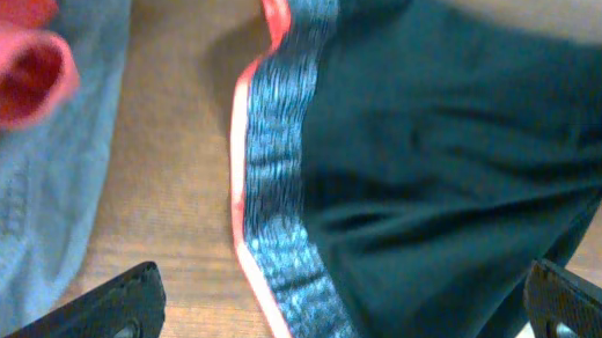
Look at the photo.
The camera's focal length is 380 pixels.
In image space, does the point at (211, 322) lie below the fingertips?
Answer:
yes
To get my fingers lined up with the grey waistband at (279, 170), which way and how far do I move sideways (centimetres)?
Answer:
left by 4 centimetres
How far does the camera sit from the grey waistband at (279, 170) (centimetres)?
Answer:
roughly 25 centimetres
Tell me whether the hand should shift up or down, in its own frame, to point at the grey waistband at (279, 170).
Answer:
down
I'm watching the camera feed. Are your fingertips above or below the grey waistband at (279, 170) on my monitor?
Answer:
below
